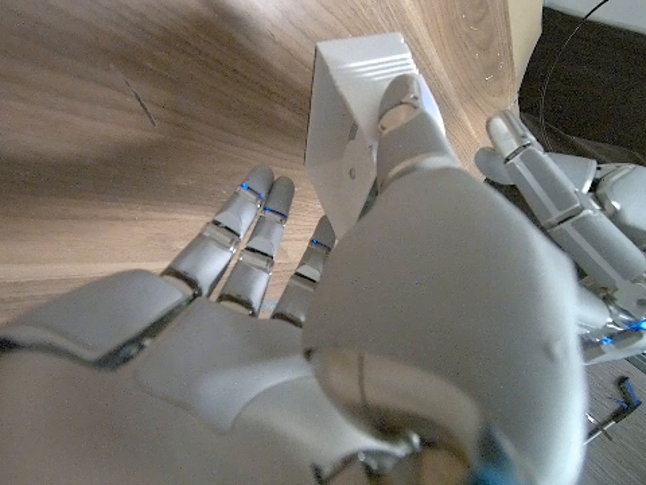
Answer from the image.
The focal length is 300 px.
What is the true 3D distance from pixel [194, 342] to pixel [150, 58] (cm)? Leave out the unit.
17.0
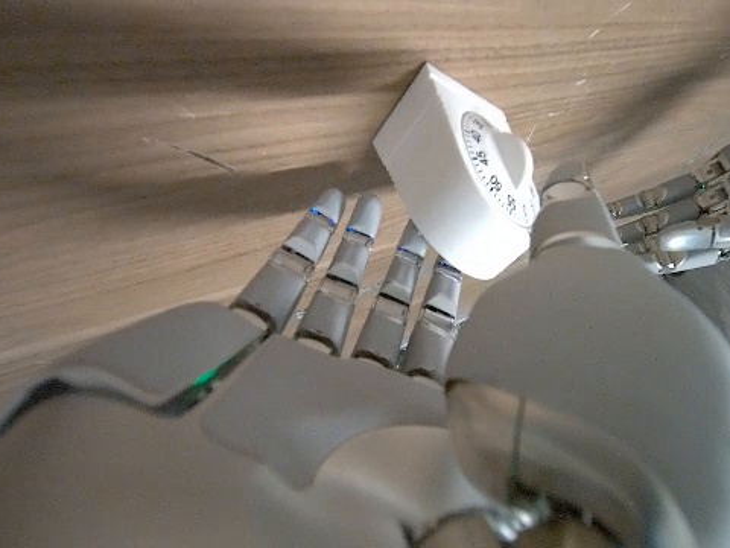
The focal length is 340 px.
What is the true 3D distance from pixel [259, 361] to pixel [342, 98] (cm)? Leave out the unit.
12.7
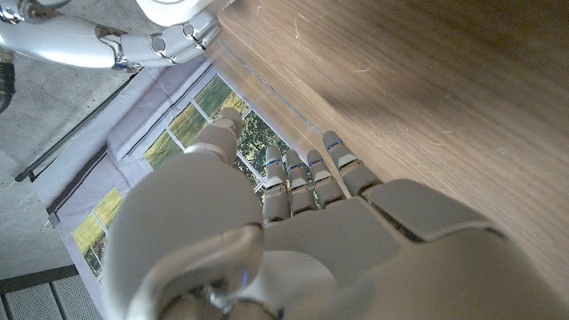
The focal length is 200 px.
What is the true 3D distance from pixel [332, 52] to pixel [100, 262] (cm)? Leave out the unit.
93.6
